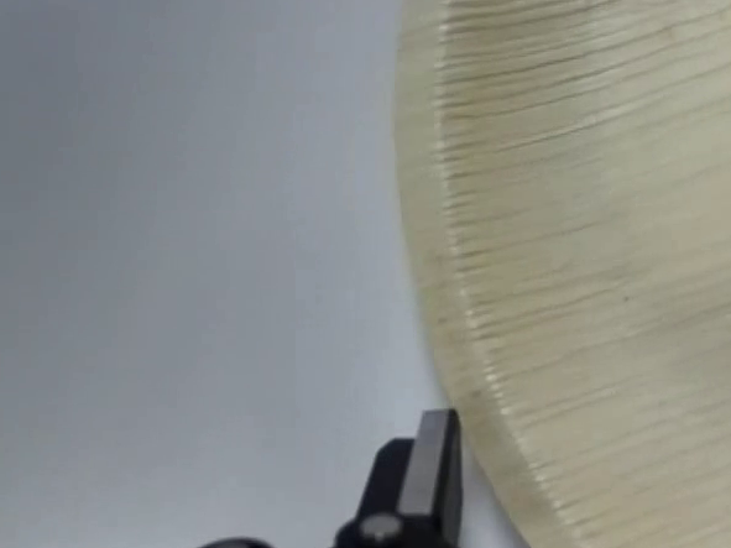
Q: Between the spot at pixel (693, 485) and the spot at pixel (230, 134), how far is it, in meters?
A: Roughly 0.127 meters in a straight line.
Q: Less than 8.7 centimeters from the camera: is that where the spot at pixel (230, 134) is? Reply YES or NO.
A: NO.
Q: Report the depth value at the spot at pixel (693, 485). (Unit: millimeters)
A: Around 153 millimeters.
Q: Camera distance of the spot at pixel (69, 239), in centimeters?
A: The spot at pixel (69, 239) sits about 22.4 centimeters away.
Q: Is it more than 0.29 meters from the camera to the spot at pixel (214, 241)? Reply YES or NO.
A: NO.
